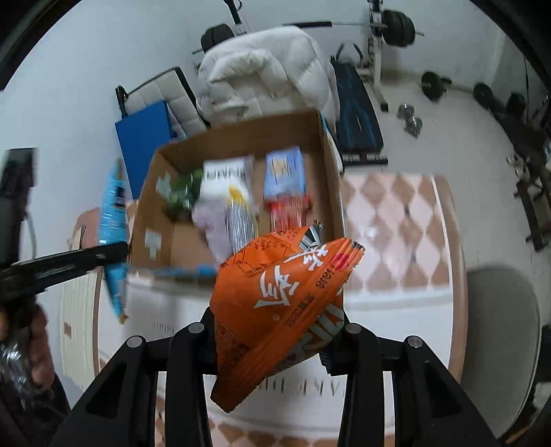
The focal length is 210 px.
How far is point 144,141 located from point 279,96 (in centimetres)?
65.0

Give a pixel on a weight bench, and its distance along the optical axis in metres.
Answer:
(358, 117), 1.116 metres

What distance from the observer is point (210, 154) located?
0.399 m

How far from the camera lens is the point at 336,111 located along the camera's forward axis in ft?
2.807

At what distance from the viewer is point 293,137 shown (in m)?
0.363

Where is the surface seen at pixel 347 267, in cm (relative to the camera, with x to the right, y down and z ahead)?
(2.4, 1.2, 6.9)

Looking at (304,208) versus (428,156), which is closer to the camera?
(304,208)

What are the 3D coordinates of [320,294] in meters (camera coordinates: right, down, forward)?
(0.015, 0.021, 0.067)

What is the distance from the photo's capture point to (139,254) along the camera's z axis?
1.013 feet

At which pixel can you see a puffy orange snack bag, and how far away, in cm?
(275,309), 7.0 cm

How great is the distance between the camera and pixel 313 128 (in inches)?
13.49

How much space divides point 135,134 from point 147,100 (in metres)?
0.183

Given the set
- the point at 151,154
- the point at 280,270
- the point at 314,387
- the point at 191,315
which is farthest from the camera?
the point at 151,154

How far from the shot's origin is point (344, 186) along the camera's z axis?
1.170 ft

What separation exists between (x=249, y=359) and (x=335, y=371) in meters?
0.033

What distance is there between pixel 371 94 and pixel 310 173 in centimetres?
159.2

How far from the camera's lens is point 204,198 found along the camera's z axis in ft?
1.125

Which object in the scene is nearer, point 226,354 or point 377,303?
point 226,354

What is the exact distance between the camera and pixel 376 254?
0.306 meters

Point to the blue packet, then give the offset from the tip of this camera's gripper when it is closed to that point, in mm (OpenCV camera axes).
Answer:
[111,220], offset (-161, -48, 32)
